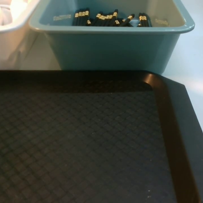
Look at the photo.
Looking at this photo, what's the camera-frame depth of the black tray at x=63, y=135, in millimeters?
310 millimeters
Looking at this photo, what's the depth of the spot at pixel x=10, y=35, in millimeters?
363 millimeters
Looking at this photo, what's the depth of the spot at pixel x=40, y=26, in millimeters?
350 millimeters
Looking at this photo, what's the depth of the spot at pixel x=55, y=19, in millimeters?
462 millimeters
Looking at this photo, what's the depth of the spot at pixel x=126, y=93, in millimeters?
369 millimeters
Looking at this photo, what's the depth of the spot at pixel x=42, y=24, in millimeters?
353 millimeters
